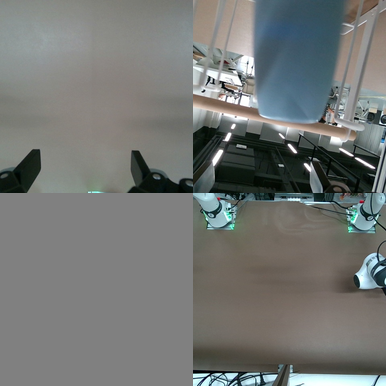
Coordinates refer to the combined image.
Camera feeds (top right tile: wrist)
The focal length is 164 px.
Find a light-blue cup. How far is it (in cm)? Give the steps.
Location: (295, 63)
Opposite edges: (253, 60), (336, 61)
Span in the image = √((336 - 253)² + (61 - 60)²) = 83 px
Real span ≈ 7.0 cm
Distance from the camera = focal length × real span / span in the image = 164 × 7.0 / 83 = 13.8 cm
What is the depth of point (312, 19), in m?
0.124
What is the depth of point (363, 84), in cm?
63.4
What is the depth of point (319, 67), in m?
0.134
